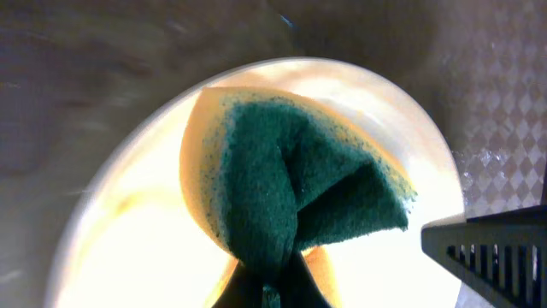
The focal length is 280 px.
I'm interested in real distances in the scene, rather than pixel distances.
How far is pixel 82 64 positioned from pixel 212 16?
2.08 inches

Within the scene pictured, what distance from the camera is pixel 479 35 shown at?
6.78 inches

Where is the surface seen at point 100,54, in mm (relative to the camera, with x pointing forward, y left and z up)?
(103, 65, 37)

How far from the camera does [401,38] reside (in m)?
0.151

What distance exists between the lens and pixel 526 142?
7.83 inches

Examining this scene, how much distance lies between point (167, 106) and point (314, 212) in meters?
0.072

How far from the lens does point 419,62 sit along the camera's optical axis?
157 mm

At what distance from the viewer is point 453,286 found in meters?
0.165

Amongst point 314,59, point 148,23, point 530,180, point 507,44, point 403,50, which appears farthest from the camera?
point 530,180

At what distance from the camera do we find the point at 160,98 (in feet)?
0.364

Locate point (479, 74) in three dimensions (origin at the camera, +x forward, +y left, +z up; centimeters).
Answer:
(17.5, -13.1, 5.1)

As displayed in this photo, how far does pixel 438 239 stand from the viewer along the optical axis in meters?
0.153

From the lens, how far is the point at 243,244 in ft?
0.237

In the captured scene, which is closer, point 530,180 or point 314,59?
point 314,59

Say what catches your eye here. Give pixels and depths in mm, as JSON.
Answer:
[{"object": "plate", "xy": [138, 231], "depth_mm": 113}]

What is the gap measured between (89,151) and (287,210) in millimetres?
80

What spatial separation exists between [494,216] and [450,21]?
0.113 meters

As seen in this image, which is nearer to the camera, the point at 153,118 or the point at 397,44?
the point at 153,118
